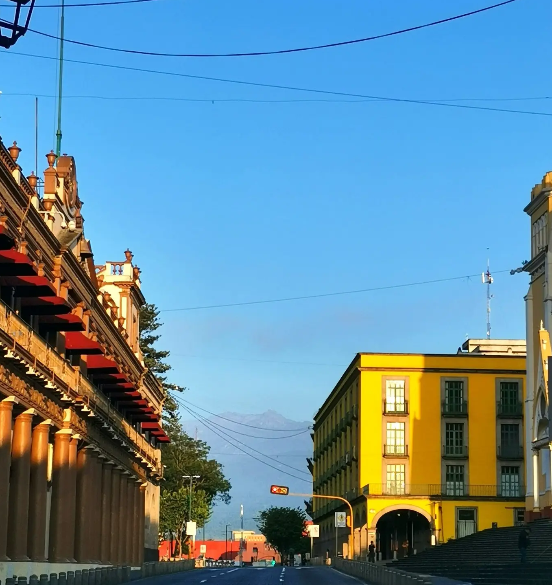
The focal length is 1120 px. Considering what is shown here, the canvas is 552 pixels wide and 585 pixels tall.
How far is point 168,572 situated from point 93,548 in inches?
756

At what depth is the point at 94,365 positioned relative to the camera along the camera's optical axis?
4786 cm

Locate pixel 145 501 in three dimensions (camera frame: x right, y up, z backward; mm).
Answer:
(-8588, -13695, -73756)

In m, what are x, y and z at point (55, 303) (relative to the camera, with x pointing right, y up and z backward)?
(-7.27, -0.36, -37.06)

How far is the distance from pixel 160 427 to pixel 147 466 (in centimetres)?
304

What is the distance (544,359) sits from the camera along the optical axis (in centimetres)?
6522

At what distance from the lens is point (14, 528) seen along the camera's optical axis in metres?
34.6

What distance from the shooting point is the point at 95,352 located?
45041 mm

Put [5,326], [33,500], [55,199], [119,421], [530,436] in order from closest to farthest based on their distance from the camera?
[5,326]
[33,500]
[55,199]
[119,421]
[530,436]

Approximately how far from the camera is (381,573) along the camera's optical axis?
4178cm

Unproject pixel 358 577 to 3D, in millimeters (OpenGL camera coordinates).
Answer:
(3868, -13331, -52729)

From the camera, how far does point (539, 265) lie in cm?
6900

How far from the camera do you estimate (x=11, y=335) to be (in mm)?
31784

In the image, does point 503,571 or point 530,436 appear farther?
point 530,436

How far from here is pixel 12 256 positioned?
104 feet

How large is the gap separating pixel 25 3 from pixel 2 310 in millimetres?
17757

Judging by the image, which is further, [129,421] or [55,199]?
[129,421]

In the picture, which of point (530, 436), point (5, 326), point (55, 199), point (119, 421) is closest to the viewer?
point (5, 326)

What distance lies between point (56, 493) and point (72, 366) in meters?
4.76

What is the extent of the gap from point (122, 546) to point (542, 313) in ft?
94.4

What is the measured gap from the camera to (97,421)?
47.5m

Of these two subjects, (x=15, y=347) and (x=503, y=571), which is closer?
(x=15, y=347)

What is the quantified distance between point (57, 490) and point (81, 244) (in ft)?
48.4
